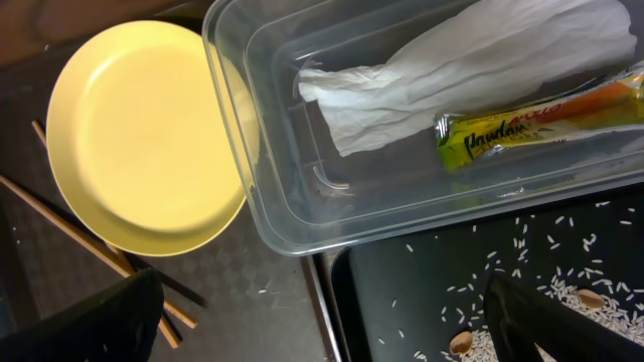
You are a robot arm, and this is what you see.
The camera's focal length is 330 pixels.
Ranking the spot at pixel x=45, y=102 and the spot at pixel x=347, y=20 by depth, the farther comes out as the spot at pixel x=45, y=102.
The estimated depth of the spot at pixel x=79, y=88 from the camera is 0.27 m.
The distance from the spot at pixel x=347, y=20 to the spot at pixel x=48, y=158 is 0.27 m.
A string stretched from the spot at pixel x=368, y=184 to the spot at pixel x=45, y=102 would measure 0.30 m.
The z-distance from the camera to the spot at pixel x=368, y=184 is 0.25 m.
The picture puts the spot at pixel x=48, y=158 at a depth of 0.27 m.
